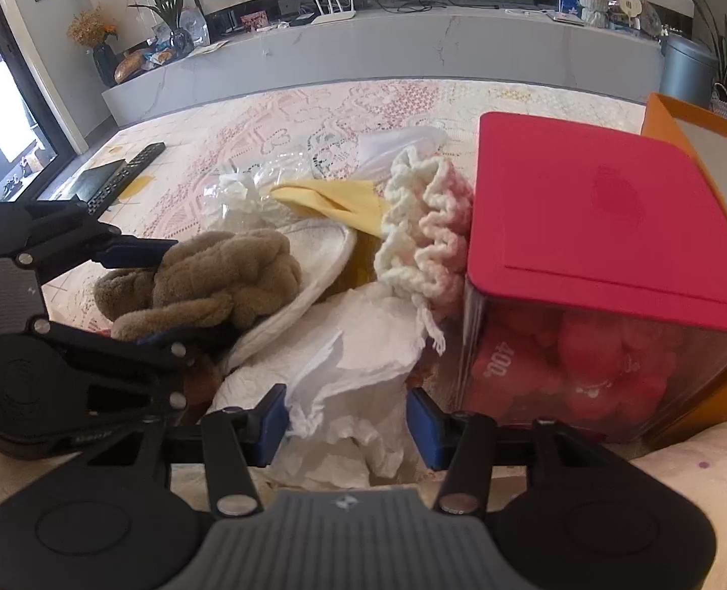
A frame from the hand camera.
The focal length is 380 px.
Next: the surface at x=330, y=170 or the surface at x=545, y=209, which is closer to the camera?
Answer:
the surface at x=545, y=209
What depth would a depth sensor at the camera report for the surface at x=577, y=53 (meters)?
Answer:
around 1.113 metres
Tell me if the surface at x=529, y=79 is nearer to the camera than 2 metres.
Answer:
yes
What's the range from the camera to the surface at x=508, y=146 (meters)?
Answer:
around 0.134 metres
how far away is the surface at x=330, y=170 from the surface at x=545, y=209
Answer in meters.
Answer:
around 0.264 metres
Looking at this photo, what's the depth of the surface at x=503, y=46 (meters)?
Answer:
around 1.214 metres
